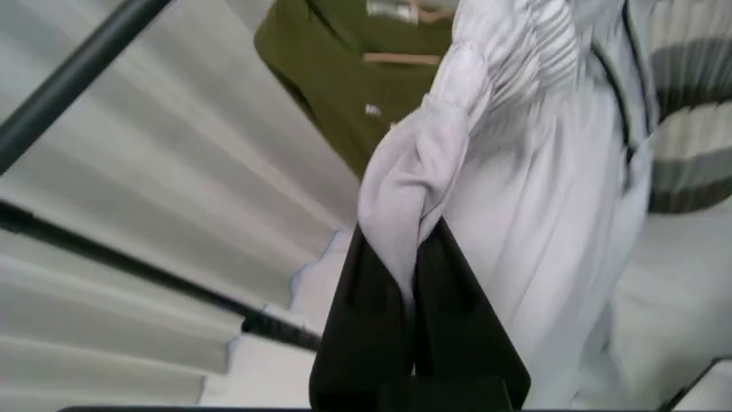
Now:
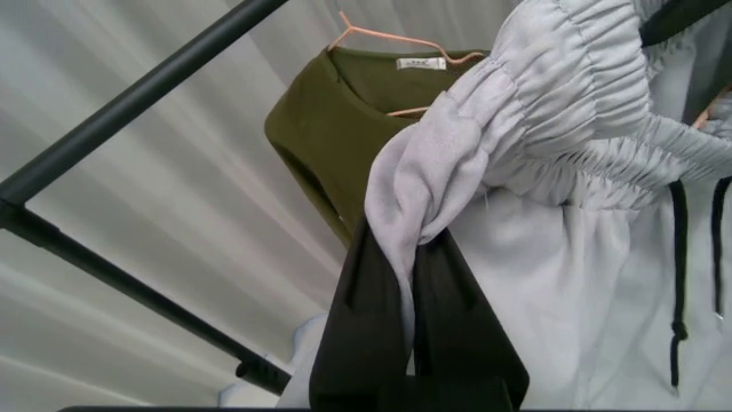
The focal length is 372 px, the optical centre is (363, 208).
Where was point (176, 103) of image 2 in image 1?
[133, 59]
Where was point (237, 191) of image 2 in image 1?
[215, 149]
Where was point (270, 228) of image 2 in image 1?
[254, 183]
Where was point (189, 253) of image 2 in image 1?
[175, 216]
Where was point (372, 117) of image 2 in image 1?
[351, 62]
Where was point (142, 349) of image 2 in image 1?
[144, 314]
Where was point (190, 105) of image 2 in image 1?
[150, 60]
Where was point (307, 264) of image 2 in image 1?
[296, 215]
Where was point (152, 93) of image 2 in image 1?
[106, 53]
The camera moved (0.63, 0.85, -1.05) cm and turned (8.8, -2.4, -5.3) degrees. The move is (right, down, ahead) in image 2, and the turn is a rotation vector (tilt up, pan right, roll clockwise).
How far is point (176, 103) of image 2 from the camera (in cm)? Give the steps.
Match in image 1: (133, 59)
Lens distortion: small
Corrected for the turn = (133, 59) rotated by (-8.8, 2.4, 5.3) degrees = (176, 106)
Parallax in y = 106 - 103 = 3 px, too small to triangulate
Estimated depth: about 92.3 cm
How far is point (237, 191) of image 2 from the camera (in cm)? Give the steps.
Match in image 1: (215, 149)
Lens distortion: small
Corrected for the turn = (215, 149) rotated by (-8.8, 2.4, 5.3) degrees = (238, 195)
Parallax in y = 195 - 191 = 4 px, too small to triangulate
Estimated depth: about 112.8 cm
